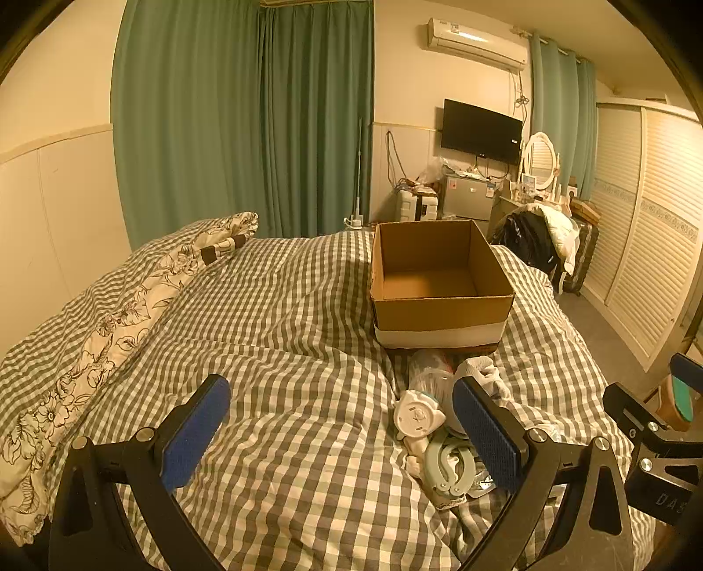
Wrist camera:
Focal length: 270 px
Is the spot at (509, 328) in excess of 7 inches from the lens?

Yes.

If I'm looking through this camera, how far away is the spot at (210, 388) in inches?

3.5 inches.

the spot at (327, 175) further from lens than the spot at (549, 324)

Yes.

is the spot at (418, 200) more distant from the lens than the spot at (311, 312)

Yes.

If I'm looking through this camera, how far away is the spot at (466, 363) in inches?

9.8 inches.

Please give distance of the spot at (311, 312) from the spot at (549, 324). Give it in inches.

15.4 inches.

